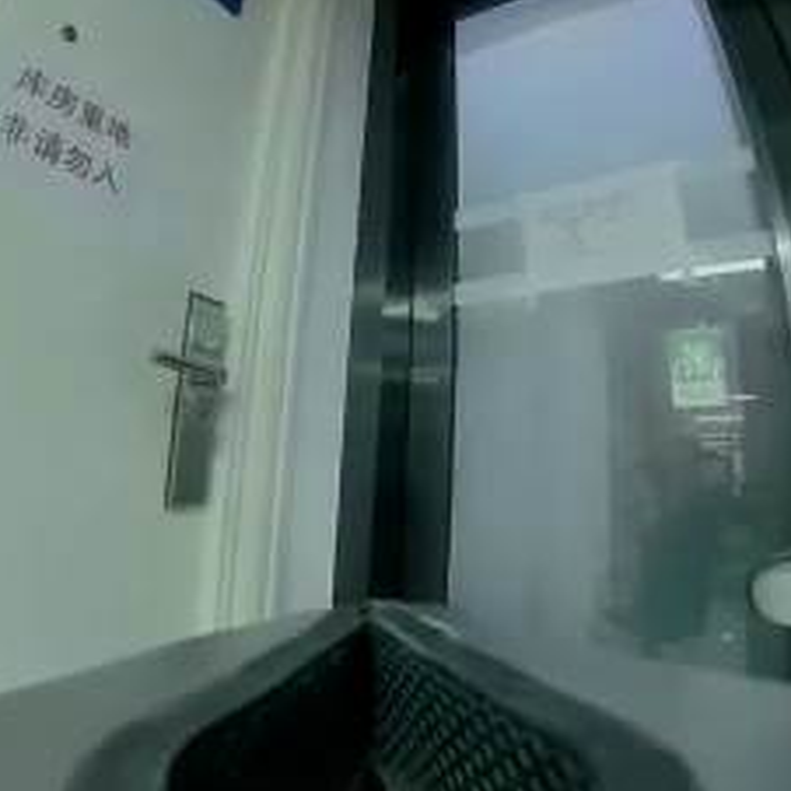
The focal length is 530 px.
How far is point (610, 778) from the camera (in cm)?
4.9
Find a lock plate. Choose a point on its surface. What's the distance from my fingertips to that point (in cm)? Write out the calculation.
Where the fingertips would meet: pixel (390, 593), depth: about 11.0 cm
Lock plate: pixel (190, 400), depth: about 79.5 cm
Ahead = object depth - fingertip depth = 79.5 - 11.0 = 68.5 cm
Right of the fingertips: about -26.1 cm
Down from the fingertips: about 2.4 cm
Straight-line distance = sqrt(ahead^2 + right^2 + down^2) = sqrt(68.5^2 + (-26.1)^2 + 2.4^2) = 73.3 cm
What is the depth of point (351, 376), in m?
1.106
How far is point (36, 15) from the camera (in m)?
0.619
